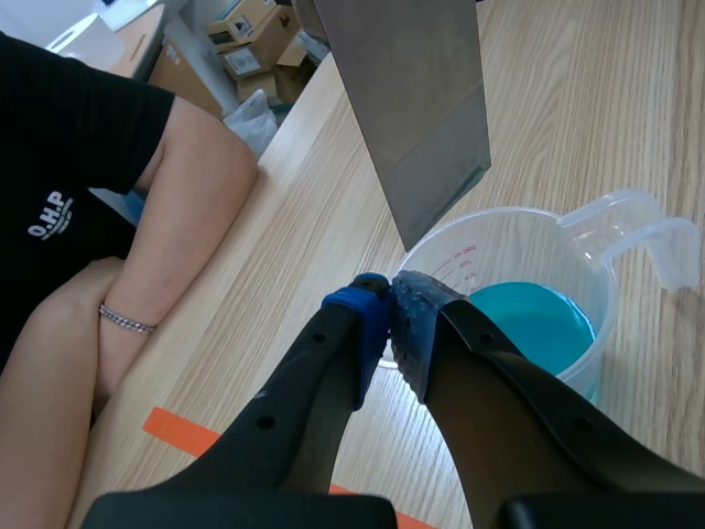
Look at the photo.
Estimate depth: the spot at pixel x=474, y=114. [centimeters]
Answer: Close to 12.8 cm.
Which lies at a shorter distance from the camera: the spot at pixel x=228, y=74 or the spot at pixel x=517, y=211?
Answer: Closer: the spot at pixel x=517, y=211
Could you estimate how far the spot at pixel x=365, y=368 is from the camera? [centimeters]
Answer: The spot at pixel x=365, y=368 sits about 10.2 cm away.
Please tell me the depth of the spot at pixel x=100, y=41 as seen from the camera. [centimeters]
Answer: Somewhere near 111.1 cm.
